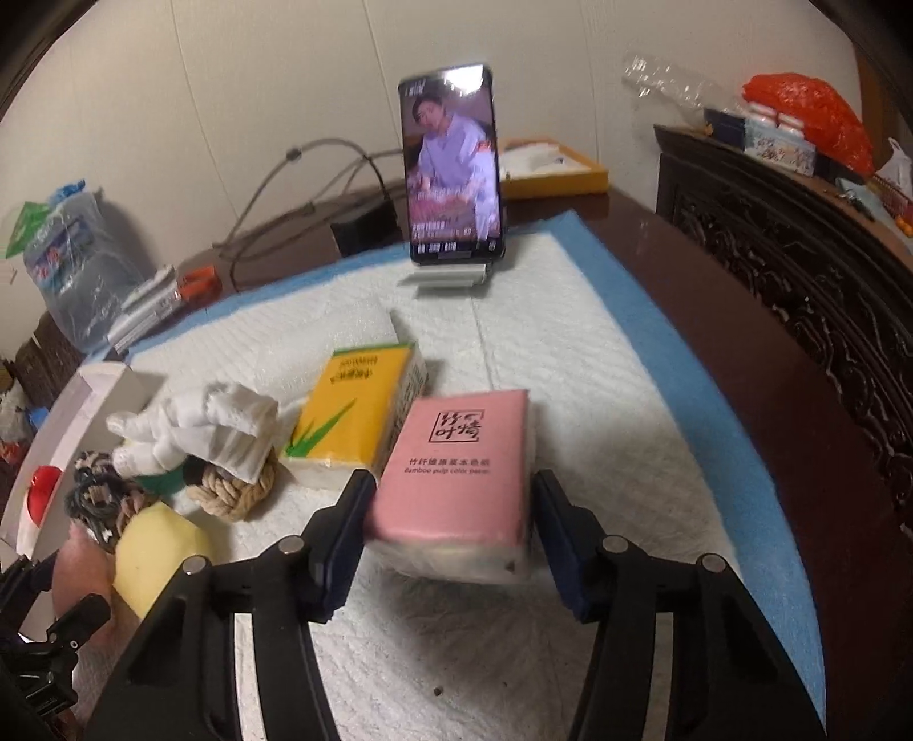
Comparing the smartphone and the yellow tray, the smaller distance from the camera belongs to the smartphone.
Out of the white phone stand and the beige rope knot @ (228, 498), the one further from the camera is the white phone stand.
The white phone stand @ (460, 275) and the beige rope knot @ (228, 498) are 0.199 m apart.
